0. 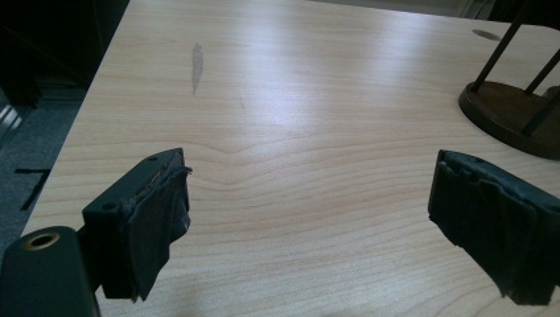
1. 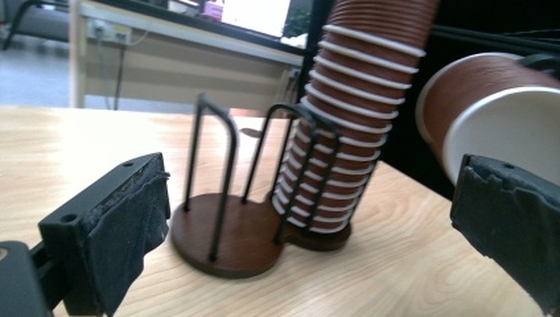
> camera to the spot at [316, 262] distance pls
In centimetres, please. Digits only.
27.7
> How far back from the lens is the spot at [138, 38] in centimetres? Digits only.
134.6
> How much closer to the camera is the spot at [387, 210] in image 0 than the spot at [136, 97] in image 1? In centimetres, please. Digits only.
131.2
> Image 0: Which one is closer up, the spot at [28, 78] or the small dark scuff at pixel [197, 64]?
small dark scuff at pixel [197, 64]
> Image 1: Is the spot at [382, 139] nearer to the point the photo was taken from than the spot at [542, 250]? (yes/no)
No.
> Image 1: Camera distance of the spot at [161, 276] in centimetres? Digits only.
21.4
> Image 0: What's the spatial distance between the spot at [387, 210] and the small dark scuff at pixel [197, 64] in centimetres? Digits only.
19.7
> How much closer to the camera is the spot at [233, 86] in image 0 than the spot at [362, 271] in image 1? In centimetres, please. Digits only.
5.1
